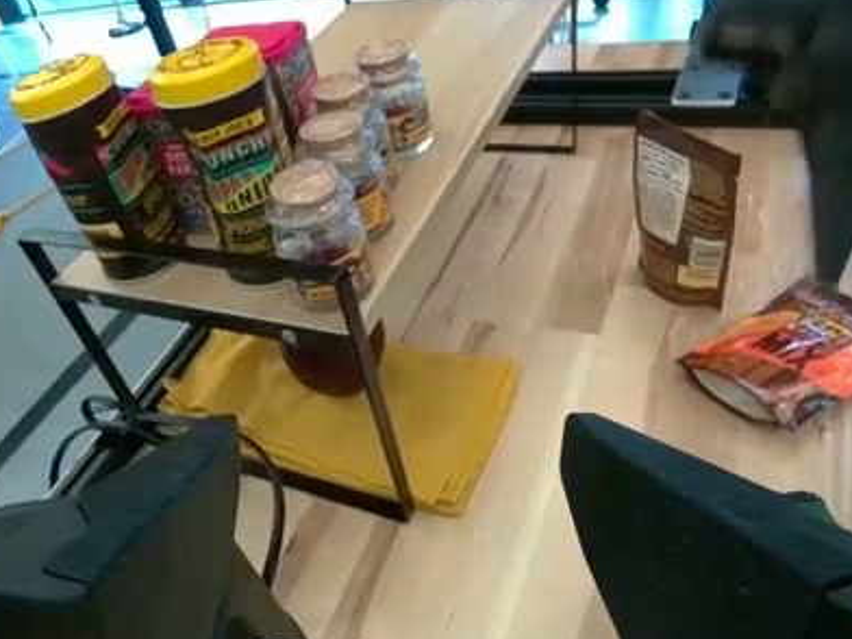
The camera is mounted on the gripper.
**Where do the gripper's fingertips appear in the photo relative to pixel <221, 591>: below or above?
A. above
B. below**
A. above

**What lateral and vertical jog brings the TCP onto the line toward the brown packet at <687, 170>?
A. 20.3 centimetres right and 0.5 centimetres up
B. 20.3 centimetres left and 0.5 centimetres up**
A. 20.3 centimetres right and 0.5 centimetres up

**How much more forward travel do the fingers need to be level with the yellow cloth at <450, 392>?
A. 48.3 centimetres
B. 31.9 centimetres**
B. 31.9 centimetres

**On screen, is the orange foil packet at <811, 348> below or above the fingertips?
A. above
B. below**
A. above

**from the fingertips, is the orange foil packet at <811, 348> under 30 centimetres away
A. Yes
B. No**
B. No

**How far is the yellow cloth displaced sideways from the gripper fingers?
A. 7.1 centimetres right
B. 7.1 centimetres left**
A. 7.1 centimetres right

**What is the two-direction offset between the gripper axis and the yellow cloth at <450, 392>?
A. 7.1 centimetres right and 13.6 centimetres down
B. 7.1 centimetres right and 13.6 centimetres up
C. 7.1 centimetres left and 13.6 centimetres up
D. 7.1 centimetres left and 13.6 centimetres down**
A. 7.1 centimetres right and 13.6 centimetres down

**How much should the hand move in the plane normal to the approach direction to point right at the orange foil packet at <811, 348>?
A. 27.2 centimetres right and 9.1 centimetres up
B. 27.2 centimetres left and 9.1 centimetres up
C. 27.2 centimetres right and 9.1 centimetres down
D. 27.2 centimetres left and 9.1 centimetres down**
C. 27.2 centimetres right and 9.1 centimetres down

